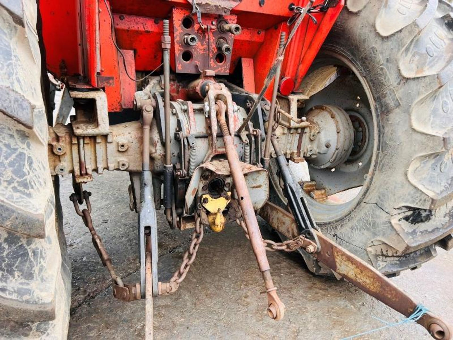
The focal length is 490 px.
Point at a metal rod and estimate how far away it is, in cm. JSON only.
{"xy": [250, 215], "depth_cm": 156.9}
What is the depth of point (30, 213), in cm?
117.7
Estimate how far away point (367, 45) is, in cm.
190.6
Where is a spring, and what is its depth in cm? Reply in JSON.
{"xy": [192, 161], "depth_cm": 181.9}
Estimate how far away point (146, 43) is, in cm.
206.8
